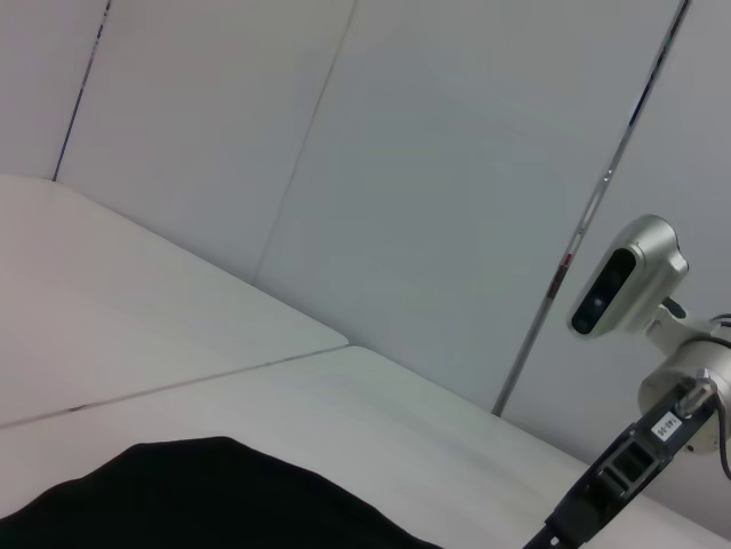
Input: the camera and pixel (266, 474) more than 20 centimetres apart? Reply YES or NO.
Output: YES
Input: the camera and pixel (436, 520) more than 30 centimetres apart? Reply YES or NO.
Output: YES
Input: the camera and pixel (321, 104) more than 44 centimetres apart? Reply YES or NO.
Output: YES
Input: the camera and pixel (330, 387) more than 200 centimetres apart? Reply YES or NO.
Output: NO
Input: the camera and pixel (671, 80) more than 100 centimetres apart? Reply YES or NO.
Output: NO
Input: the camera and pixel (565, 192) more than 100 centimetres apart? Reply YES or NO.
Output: NO
